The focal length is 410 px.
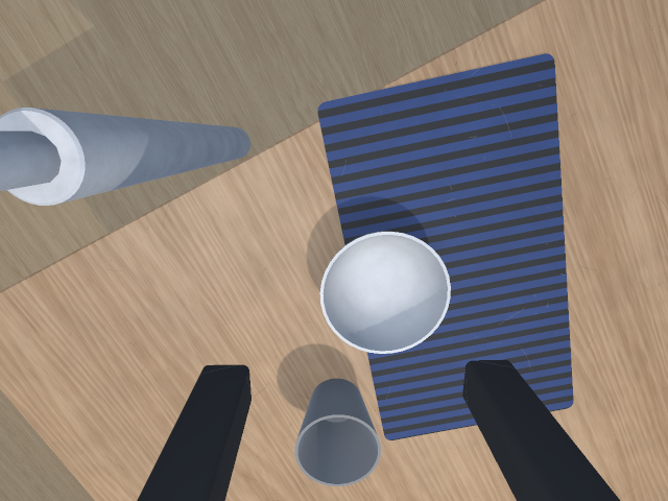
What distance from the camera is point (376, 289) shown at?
0.437m

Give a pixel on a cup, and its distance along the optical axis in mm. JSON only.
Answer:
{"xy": [337, 438], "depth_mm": 462}

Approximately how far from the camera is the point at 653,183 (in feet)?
1.367

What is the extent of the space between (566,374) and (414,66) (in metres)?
0.950

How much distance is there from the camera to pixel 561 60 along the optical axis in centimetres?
38.4

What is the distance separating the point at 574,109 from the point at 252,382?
17.46 inches

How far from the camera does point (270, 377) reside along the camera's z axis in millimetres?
471

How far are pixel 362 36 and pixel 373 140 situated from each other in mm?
878

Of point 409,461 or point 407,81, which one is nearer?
point 407,81

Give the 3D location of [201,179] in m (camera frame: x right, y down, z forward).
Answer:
(-0.397, -0.215, 1.230)

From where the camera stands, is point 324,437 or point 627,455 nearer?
point 324,437

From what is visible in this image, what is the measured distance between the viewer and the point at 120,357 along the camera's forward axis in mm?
461

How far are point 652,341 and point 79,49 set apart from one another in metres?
1.417

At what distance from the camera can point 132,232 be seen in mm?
423

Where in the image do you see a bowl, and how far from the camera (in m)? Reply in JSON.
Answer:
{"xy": [385, 292], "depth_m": 0.439}

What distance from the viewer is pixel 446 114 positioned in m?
0.394

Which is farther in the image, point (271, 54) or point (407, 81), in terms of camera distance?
point (271, 54)

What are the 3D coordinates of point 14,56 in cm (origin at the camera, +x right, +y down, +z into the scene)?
(-88.6, -53.6, 113.3)

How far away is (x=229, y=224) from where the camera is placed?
422mm
